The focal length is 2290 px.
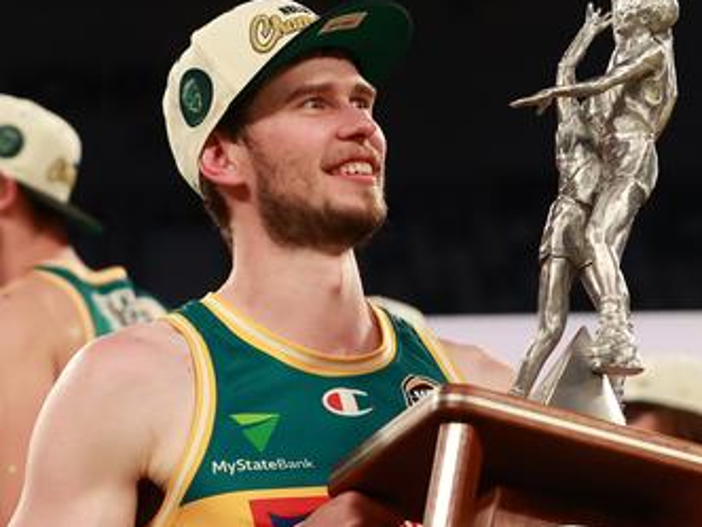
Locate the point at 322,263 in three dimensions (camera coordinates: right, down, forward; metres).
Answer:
(-0.03, 0.00, 2.69)

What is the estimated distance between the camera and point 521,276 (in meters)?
7.63

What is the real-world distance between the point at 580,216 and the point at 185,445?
50 centimetres

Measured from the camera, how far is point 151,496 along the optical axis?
255 centimetres

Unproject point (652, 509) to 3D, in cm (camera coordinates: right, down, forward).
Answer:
(29, 24, 219)

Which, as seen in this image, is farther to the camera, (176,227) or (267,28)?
(176,227)

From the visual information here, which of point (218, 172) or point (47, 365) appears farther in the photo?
point (47, 365)

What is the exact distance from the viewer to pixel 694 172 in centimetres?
764

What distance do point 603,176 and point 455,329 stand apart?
4462 millimetres

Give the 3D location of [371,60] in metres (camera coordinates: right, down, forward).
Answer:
(0.02, -0.25, 2.76)

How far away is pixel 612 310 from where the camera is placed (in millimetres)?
2353

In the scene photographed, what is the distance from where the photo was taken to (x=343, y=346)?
268 cm

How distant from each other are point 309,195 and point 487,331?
419cm

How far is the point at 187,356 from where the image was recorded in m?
2.59

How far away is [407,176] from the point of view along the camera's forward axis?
7816mm

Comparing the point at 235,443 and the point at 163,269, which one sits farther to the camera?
the point at 163,269

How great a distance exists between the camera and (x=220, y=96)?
8.87ft

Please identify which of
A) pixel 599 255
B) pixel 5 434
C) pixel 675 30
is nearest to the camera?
pixel 599 255

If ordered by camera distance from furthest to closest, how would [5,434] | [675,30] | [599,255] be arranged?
[675,30] → [5,434] → [599,255]

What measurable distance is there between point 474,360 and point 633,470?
76cm

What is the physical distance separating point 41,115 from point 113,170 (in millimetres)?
2500

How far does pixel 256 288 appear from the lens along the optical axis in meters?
2.69

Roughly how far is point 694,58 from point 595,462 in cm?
581
